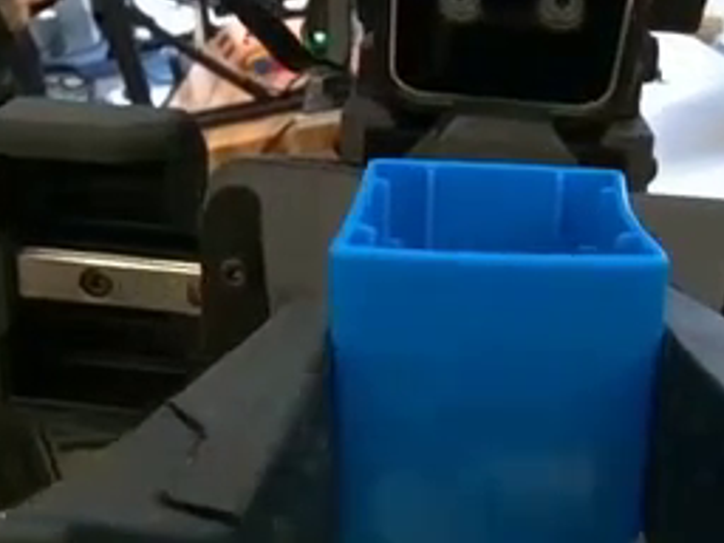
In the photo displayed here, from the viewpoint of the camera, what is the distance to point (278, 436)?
0.238 feet

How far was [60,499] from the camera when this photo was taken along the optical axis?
0.06 meters

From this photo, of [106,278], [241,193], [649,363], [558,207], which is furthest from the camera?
[106,278]

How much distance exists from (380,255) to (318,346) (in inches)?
0.42

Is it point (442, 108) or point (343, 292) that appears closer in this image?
point (343, 292)

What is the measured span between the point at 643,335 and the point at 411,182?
0.04 meters

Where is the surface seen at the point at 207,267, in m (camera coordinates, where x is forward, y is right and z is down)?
(0.153, -0.025, -0.001)

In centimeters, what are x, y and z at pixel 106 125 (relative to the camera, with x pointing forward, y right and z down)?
(16.1, -4.5, -2.6)

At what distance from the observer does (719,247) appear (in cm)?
14.0

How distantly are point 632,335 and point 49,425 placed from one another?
5.15 inches

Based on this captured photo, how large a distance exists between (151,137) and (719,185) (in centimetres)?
303.9

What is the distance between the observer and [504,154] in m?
0.17

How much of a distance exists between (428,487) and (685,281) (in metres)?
0.07

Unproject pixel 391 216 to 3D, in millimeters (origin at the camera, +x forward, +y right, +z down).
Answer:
(112, 4, -7)

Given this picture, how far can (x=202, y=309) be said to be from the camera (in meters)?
0.16

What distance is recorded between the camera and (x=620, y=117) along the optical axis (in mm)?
175

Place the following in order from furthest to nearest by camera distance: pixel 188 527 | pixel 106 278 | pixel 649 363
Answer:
pixel 106 278, pixel 649 363, pixel 188 527

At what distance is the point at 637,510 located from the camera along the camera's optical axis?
0.306 feet

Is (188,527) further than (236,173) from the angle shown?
No

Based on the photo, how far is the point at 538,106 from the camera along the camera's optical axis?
0.17 meters

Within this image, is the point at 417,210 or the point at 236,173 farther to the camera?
the point at 236,173

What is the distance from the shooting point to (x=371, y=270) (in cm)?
8.6
